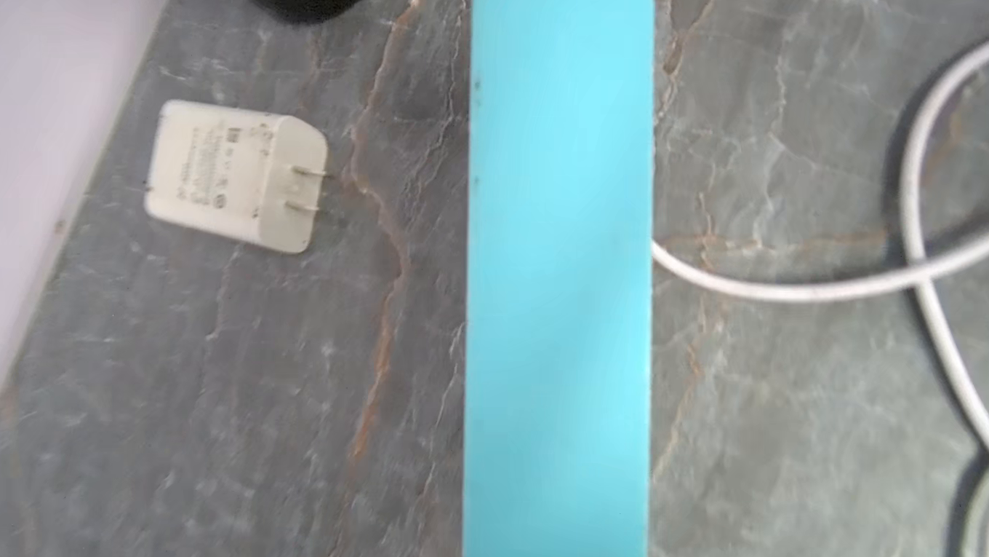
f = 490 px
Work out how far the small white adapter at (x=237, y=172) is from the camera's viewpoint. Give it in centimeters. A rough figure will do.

I'd say 18 cm.

